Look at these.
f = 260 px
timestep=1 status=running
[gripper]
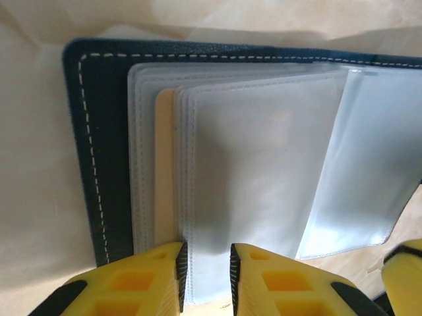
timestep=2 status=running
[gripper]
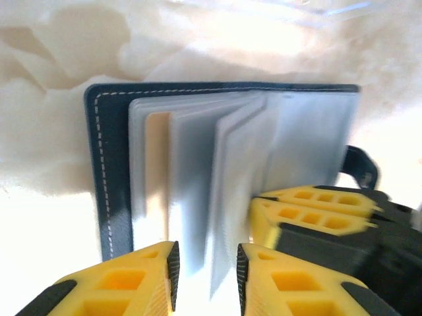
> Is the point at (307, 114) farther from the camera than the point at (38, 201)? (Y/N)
Y
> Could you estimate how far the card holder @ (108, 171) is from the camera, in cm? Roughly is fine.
11
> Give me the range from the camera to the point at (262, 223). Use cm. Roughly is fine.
13
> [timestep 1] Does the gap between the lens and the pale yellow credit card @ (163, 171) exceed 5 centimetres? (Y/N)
Y
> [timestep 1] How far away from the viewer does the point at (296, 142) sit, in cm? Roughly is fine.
9
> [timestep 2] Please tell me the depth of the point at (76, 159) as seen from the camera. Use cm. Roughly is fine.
10
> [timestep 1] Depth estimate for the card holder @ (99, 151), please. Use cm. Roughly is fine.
7
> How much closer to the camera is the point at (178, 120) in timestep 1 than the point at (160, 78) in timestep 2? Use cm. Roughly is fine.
4
